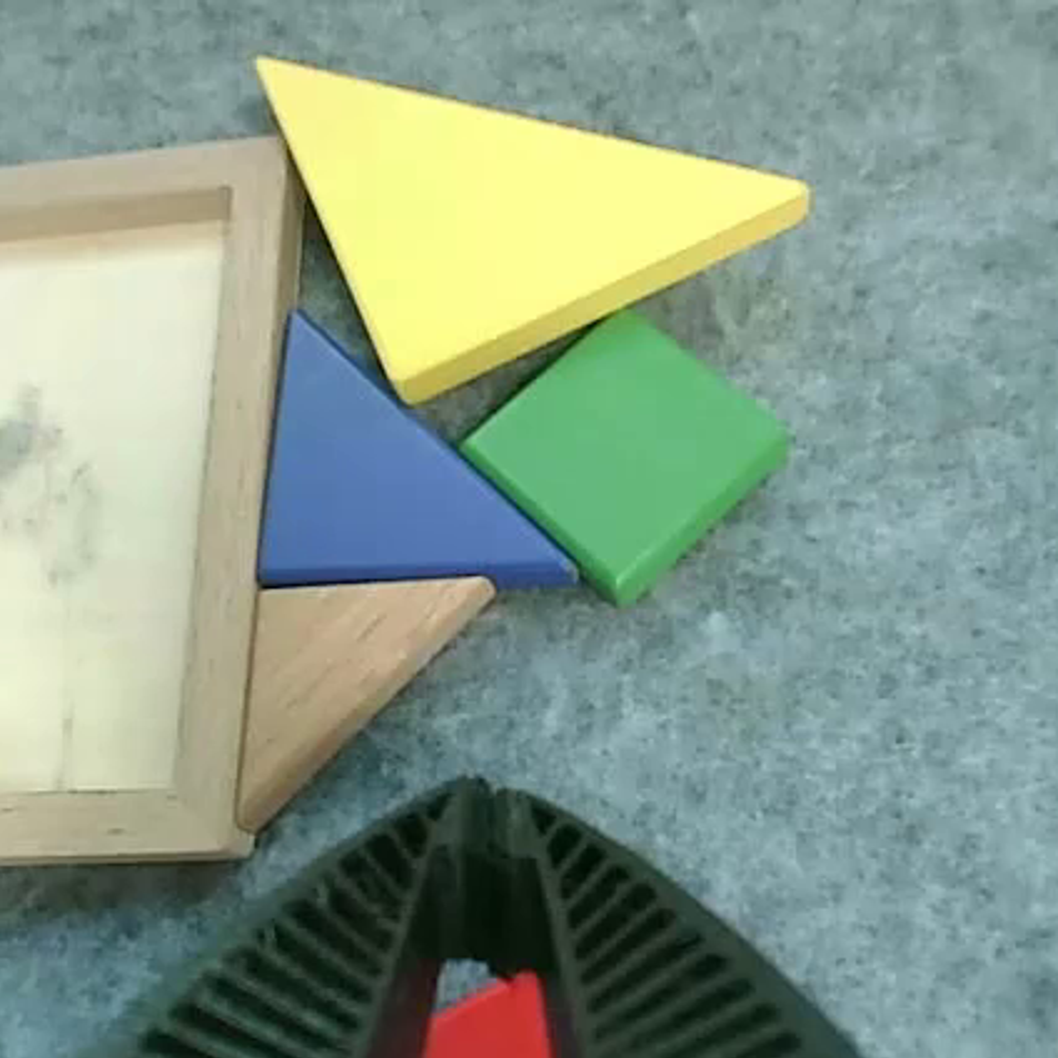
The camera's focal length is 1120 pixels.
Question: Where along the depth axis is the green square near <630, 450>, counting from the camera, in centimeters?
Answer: 16.3cm

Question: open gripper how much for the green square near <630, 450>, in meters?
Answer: 0.034m

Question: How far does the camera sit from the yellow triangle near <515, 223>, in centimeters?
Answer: 17.1cm

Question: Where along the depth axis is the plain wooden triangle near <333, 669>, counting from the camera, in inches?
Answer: 6.2in

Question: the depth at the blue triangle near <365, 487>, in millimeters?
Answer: 167mm

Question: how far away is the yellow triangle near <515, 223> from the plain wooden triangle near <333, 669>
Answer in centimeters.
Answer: 7.3cm

